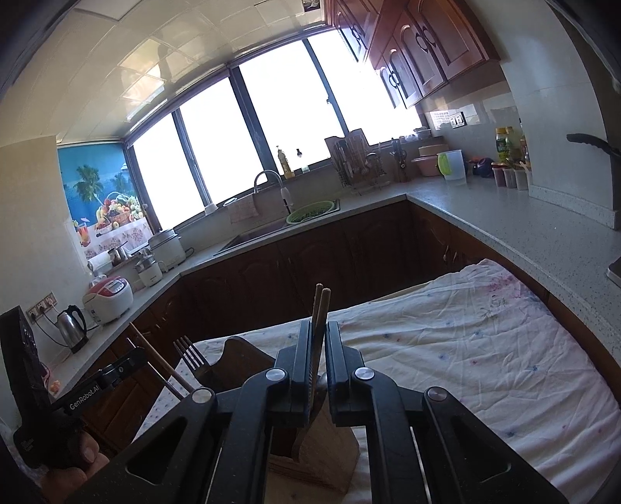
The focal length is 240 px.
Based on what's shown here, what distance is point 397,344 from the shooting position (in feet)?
1.144

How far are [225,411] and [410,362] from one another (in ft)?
1.012

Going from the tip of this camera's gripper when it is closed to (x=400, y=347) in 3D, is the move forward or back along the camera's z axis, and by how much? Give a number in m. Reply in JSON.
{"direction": "forward", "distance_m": 0.209}

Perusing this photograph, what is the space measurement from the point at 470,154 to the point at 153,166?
262.4cm

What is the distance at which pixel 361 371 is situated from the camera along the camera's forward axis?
0.252 ft

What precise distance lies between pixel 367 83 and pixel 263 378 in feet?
6.678

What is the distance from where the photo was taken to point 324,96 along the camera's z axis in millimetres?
1519

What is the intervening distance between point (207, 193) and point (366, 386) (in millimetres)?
2179

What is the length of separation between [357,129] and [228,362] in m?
1.620

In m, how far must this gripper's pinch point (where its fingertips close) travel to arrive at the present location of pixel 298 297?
1.246

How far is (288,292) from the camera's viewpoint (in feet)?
4.434

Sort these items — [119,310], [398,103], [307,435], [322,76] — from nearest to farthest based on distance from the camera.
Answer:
[307,435], [119,310], [398,103], [322,76]

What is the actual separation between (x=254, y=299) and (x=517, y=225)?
132.5cm

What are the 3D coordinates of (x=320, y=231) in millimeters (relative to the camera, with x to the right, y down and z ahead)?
(27, -174, 1198)

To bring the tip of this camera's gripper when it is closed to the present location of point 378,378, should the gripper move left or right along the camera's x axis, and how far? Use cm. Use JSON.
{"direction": "right", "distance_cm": 2.0}

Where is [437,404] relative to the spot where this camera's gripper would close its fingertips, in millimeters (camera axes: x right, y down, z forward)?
(36, 5, -73)

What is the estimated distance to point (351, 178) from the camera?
4.600 feet

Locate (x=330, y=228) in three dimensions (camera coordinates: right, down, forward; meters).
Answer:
(0.077, -0.189, 1.188)

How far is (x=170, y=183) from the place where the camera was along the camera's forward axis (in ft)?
6.121

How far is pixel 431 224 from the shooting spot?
2.816ft

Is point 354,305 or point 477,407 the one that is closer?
point 477,407

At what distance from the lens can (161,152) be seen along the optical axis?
1741mm

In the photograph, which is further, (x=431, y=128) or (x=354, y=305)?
(x=431, y=128)

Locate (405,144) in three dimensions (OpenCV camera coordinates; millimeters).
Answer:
(610, -832, 1399)

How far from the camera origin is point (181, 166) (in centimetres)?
179.8

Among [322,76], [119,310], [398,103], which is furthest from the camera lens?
[322,76]
